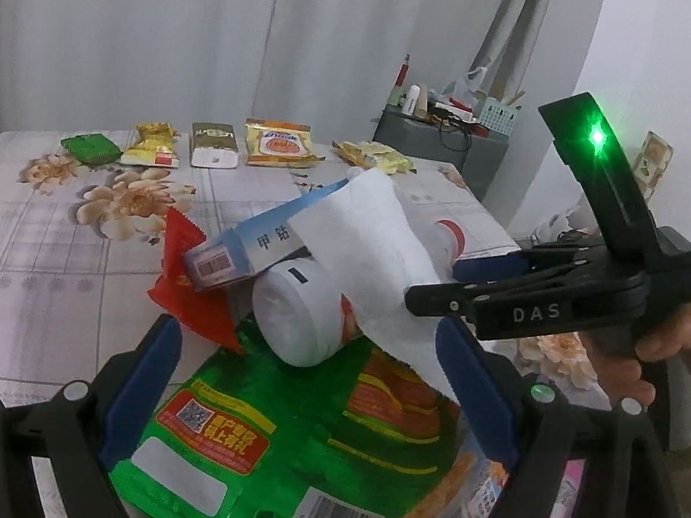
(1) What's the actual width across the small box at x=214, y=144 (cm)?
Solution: roughly 5.6 cm
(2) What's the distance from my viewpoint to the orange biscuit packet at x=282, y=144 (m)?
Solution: roughly 0.460 m
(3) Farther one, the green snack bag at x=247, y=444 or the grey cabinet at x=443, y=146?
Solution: the grey cabinet
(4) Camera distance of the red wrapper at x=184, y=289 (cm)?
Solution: roughly 23.1 cm
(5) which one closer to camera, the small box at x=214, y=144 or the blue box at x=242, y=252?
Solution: the blue box
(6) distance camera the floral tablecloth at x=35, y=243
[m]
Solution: roughly 0.247 m
